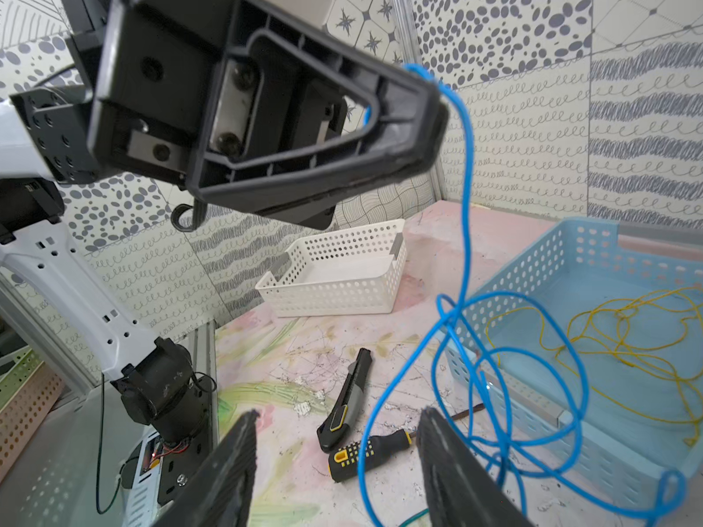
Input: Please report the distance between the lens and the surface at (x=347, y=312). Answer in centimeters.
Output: 56.5 centimeters
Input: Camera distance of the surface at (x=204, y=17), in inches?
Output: 3.5 inches
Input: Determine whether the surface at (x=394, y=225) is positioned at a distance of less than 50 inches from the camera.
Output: yes
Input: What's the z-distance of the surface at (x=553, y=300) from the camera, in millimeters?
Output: 442 millimeters
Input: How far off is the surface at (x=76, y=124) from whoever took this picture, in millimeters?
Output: 160 millimeters
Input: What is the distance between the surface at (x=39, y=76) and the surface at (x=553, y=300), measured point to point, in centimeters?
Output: 90.7 centimeters
